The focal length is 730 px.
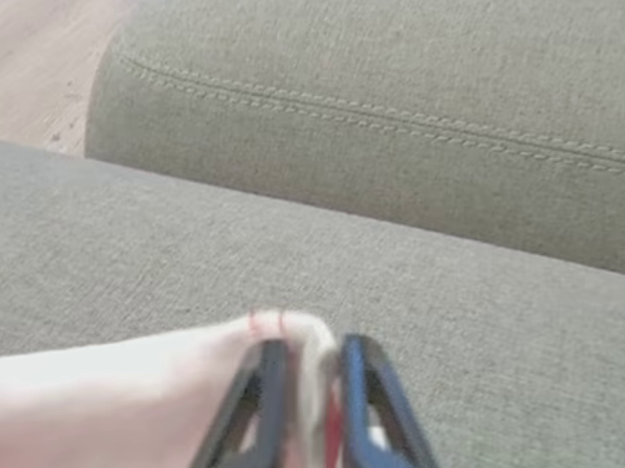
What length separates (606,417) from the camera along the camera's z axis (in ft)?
0.59

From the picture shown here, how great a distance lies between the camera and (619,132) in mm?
333

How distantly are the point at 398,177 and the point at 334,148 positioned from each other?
36 mm

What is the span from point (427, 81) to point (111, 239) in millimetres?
190

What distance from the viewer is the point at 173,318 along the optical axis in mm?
206

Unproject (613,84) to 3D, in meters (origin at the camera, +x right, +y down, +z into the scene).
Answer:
(0.139, -0.068, 0.344)

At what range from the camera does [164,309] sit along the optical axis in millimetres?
210

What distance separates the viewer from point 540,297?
228 mm

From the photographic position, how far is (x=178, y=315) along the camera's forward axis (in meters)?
0.21

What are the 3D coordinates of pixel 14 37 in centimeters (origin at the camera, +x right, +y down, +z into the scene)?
(-47.0, -30.8, 116.9)

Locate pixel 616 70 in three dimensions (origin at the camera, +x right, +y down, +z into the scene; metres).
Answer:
(0.142, -0.076, 0.349)

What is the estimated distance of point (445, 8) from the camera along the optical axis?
1.277ft

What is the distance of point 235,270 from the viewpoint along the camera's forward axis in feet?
0.75

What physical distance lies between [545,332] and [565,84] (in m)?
0.18

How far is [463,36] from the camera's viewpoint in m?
0.38
